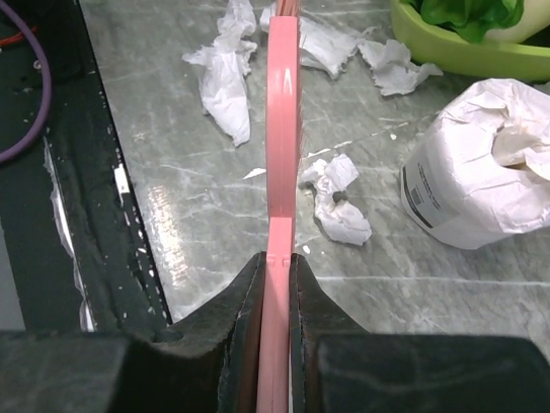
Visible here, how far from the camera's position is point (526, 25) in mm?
340

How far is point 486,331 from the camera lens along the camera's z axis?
34.6 centimetres

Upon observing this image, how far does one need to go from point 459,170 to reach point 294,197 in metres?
0.179

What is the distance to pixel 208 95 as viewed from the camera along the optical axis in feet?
1.272

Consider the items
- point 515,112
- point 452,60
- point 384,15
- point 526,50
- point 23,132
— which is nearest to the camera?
point 515,112

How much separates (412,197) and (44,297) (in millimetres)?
334

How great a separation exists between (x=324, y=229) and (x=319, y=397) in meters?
0.332

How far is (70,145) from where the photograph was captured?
391 mm

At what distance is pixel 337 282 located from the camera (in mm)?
358

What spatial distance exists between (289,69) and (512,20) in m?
0.263

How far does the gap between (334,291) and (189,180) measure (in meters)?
0.170

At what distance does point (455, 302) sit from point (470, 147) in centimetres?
15.5

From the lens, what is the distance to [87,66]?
412 millimetres

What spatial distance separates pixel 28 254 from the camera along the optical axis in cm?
36.5

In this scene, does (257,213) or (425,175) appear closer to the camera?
(425,175)

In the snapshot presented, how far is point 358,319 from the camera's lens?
1.150 feet

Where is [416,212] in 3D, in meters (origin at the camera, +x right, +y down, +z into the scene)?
(0.126, 0.005, 0.349)

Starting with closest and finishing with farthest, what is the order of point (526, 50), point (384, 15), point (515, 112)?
point (515, 112)
point (526, 50)
point (384, 15)

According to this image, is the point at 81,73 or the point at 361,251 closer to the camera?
the point at 361,251

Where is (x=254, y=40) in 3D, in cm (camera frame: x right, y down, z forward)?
(-2.1, -17.3, 42.0)

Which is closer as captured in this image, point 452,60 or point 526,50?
point 526,50

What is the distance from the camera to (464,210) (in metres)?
0.274

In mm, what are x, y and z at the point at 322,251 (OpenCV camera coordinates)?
(44, 42, 365)
